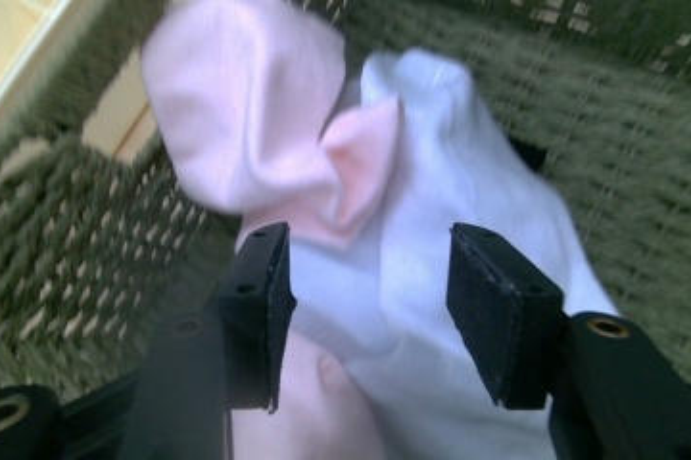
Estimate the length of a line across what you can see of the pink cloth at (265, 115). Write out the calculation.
Actual size ≈ 9.8 cm
Edge pixels: (152, 36), (380, 196)
Size in pixels = sqrt((380 - 152)^2 + (196 - 36)^2) = 279 px
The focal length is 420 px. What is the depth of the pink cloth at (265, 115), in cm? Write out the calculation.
Distance from the camera = focal length * actual size / size in pixels = 420 * 9.8 / 279 = 14.8 cm
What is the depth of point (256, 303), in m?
0.071
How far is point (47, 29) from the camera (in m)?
0.195
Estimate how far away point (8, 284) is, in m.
0.148
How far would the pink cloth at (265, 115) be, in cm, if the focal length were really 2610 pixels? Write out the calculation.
Distance from the camera = focal length * actual size / size in pixels = 2610 * 9.8 / 279 = 91.7 cm
